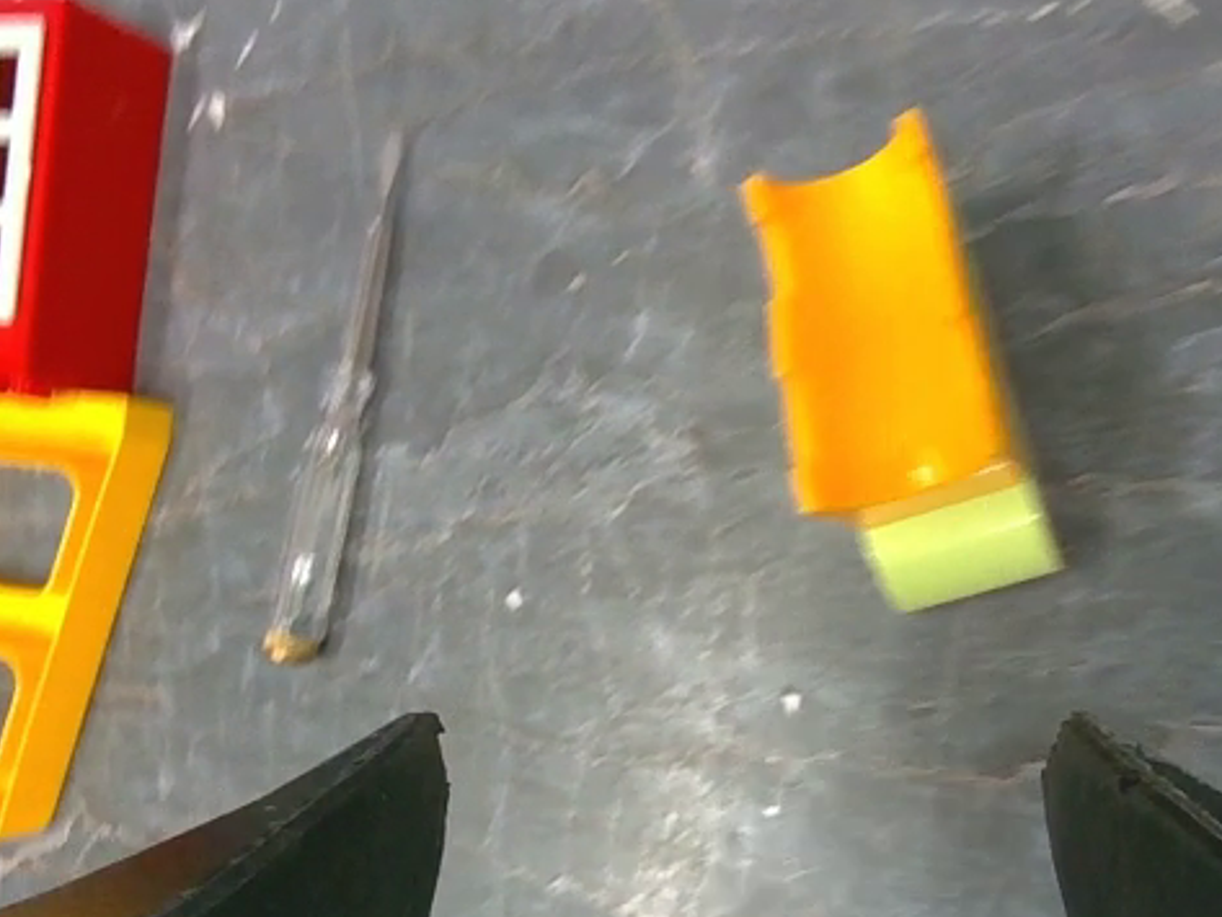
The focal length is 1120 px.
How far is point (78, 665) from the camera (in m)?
0.302
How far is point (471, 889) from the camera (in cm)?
26.9
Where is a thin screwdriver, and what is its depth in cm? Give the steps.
Pixel: (293, 641)
Edges: (290, 663), (401, 129)
Span in pixels = sqrt((401 - 290)^2 + (663 - 129)^2) = 545 px
True span: about 13.5 cm
Distance from the camera = focal length * true span / span in pixels = 1120 * 13.5 / 545 = 27.7 cm
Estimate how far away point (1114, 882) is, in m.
0.121
